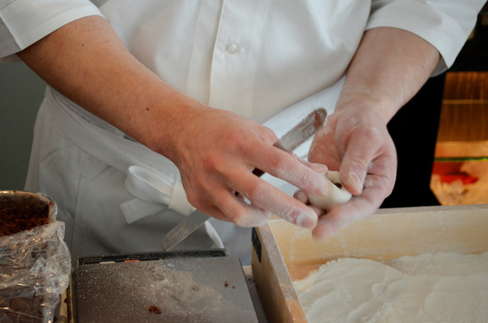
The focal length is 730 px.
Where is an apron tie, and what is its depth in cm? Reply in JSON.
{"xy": [153, 194], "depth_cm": 90.6}
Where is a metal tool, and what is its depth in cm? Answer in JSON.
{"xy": [280, 144], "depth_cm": 71.6}
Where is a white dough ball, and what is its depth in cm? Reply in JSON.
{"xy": [334, 193], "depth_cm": 71.3}
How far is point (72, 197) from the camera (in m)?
0.954
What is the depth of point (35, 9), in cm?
77.6
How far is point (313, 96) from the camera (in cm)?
92.6
